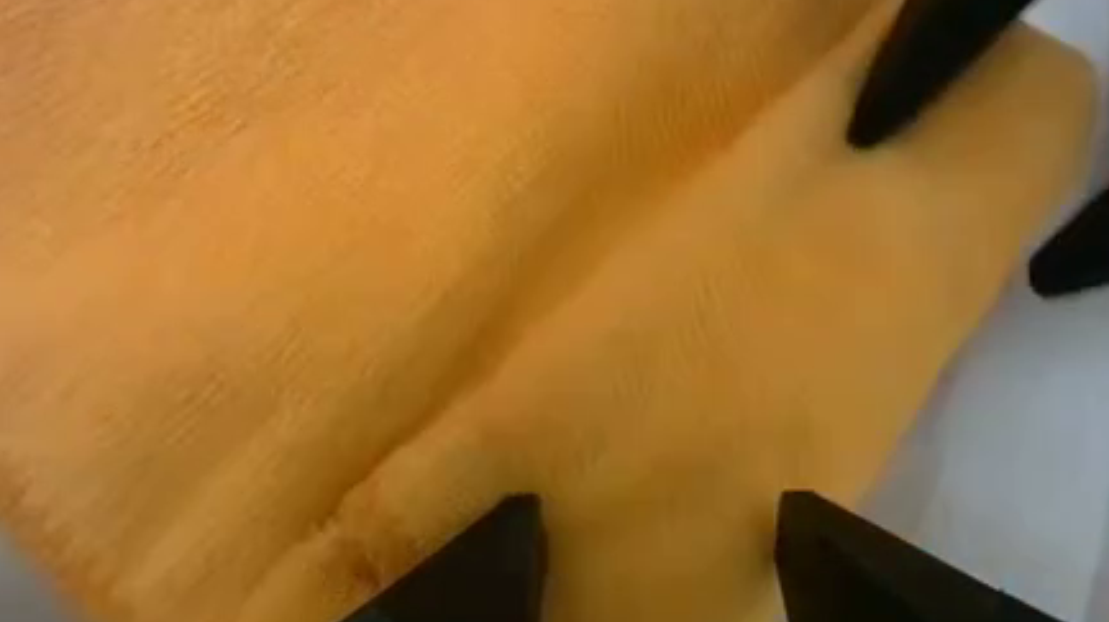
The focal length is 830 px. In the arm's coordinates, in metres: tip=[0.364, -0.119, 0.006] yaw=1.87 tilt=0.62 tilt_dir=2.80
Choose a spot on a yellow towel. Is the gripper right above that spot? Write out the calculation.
Yellow towel: at (308, 229)
Spot straight below the gripper: (642, 530)
Offset right in the image: about -0.044 m
Offset up in the image: about 0.040 m
Image right, in the arm's axes = (cos(yaw), sin(yaw)) = (cos(1.87), sin(1.87)) = (-0.295, 0.956)
Image up, in the arm's axes = (-sin(yaw), cos(yaw)) = (-0.956, -0.295)
Move = offset right * image right + offset up * image up = -0.044 * (-0.295, 0.956) + 0.040 * (-0.956, -0.295) = (-0.025, -0.054) m
Goal = tip + move = (0.364, -0.119) + (-0.025, -0.054) = (0.339, -0.173) m
Distance to move = sqrt((-0.025)^2 + (-0.054)^2) = 0.060 m
Lined up (within 0.02 m)? 0.060 >= 0.02, so no
